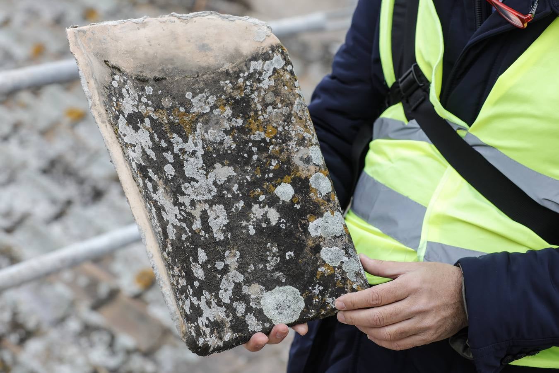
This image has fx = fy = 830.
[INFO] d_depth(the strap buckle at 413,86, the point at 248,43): 0.159 m
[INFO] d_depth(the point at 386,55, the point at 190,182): 0.162 m
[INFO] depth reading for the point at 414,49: 1.105 m
